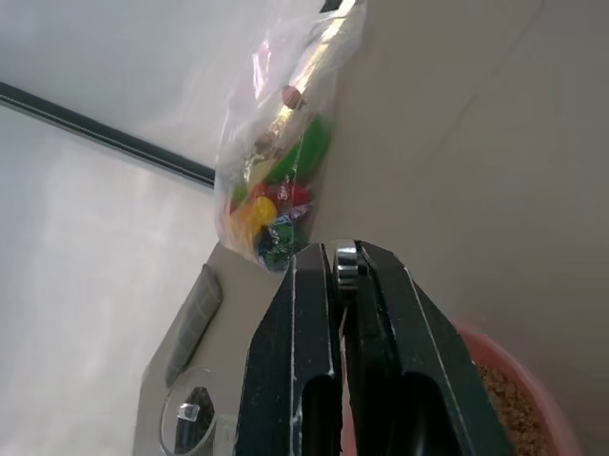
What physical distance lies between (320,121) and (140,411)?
2.371ft

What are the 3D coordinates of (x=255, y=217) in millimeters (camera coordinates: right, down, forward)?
(-55, -12, 474)

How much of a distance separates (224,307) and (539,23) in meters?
0.537

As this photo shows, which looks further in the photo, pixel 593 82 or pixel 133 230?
pixel 133 230

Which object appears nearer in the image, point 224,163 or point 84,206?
point 224,163

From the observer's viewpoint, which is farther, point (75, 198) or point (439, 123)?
point (75, 198)

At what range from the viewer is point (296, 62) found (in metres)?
0.530

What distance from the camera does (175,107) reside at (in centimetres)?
84.2

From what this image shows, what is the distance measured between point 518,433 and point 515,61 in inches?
10.19

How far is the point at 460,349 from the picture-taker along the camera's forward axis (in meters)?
0.063

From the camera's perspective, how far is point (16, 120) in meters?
0.787

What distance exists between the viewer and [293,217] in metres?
0.466

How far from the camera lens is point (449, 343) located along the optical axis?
0.064m

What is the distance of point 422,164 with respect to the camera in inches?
13.13

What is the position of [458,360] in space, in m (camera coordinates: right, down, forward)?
(0.026, 0.022, 0.061)

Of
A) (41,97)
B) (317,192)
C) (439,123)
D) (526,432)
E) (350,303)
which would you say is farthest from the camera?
(41,97)

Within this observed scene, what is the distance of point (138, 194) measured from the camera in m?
0.933

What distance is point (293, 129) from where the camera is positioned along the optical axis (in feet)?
1.617

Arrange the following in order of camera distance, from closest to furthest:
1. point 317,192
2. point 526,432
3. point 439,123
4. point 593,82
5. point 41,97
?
point 526,432 < point 593,82 < point 439,123 < point 317,192 < point 41,97

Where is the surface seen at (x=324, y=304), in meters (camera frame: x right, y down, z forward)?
(0.005, 0.014, 0.070)

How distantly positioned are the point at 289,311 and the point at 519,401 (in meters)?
0.166

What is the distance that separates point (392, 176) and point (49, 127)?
786 mm

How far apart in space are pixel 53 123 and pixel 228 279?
537 mm
